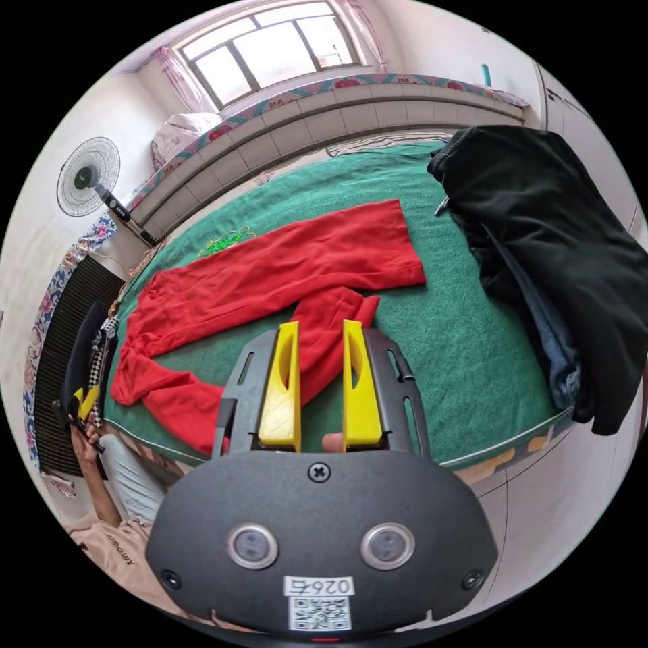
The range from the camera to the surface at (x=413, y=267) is 0.324 meters.
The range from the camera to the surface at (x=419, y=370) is 0.269 meters.
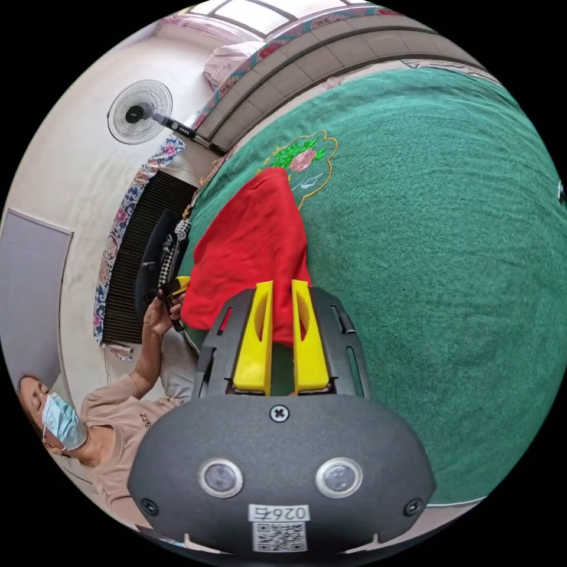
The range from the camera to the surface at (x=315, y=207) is 0.301 meters.
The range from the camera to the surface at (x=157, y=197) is 1.329 meters.
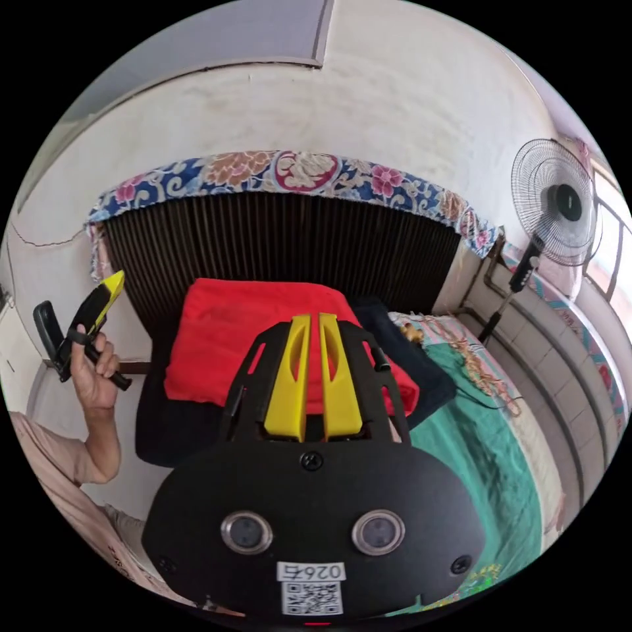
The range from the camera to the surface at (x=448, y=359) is 0.744 meters.
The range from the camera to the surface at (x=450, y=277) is 1.046 meters.
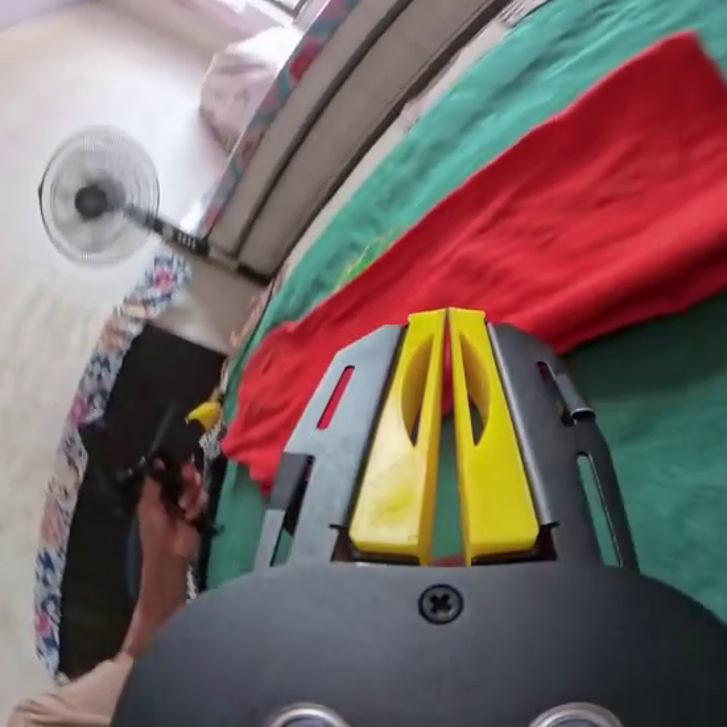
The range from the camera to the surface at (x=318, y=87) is 1.607 meters.
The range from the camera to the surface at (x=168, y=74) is 3.172 meters.
